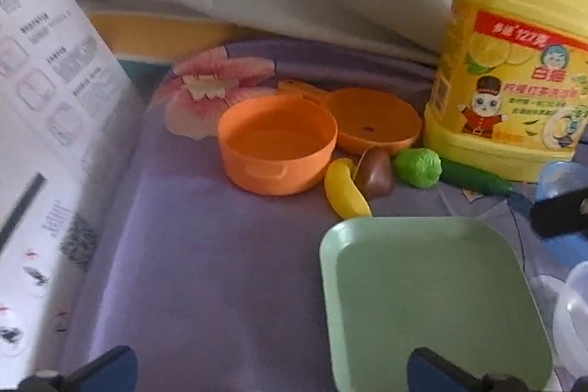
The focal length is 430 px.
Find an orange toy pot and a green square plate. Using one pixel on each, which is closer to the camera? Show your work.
Orange toy pot: pixel (277, 144), depth ≈ 34.5 cm
Green square plate: pixel (427, 313), depth ≈ 25.4 cm
Comparison: 25.4 < 34.5
Answer: green square plate
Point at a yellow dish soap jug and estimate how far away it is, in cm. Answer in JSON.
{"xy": [532, 66], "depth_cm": 25.4}
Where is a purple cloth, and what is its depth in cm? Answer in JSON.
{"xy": [207, 292], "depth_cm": 26.4}
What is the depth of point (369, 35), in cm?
36.1
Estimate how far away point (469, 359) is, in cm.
23.2
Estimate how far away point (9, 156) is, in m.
0.271
